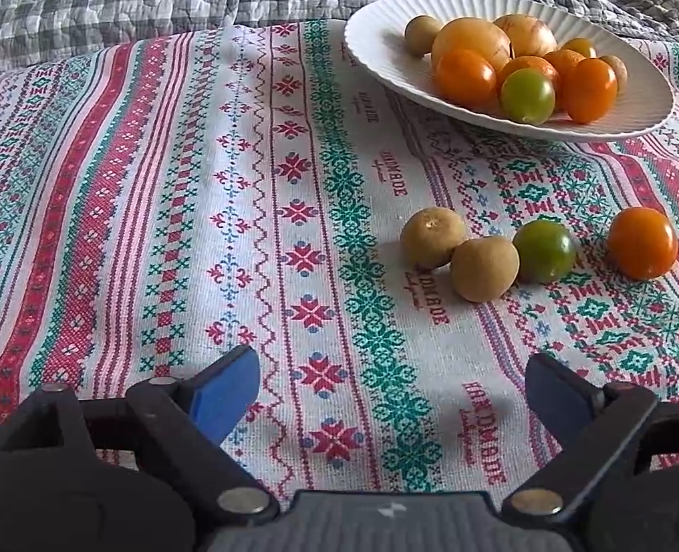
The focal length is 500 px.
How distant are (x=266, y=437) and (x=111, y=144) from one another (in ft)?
0.63

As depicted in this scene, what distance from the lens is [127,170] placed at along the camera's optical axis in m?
0.24

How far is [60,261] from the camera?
20.1 cm

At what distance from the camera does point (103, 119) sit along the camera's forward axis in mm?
273

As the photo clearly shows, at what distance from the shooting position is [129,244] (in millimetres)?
203

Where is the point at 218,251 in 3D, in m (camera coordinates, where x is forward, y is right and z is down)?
(0.201, -0.050, -0.010)

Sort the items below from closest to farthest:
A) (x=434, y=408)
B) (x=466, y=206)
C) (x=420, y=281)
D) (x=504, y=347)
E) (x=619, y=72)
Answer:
(x=434, y=408) < (x=504, y=347) < (x=420, y=281) < (x=466, y=206) < (x=619, y=72)

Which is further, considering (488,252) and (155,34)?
(155,34)

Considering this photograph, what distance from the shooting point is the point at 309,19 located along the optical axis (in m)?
0.35

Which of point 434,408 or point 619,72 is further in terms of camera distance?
point 619,72

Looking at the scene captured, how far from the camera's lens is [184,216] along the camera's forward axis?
0.21 metres

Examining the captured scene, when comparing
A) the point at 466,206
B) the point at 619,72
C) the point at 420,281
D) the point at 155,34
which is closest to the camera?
the point at 420,281

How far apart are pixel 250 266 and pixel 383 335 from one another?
6.1cm

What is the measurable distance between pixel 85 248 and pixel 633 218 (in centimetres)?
24.4

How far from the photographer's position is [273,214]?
22.6cm

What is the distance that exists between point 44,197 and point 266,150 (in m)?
0.12

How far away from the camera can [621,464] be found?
0.220 feet

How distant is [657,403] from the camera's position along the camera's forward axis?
0.08 meters

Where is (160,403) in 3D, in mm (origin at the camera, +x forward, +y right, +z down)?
(91, -35, 25)

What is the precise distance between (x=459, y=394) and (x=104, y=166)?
0.674ft

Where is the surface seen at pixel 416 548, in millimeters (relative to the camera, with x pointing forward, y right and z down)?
(55, 9, 34)

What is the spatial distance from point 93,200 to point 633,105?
0.30 m

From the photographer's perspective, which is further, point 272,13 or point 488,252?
point 272,13
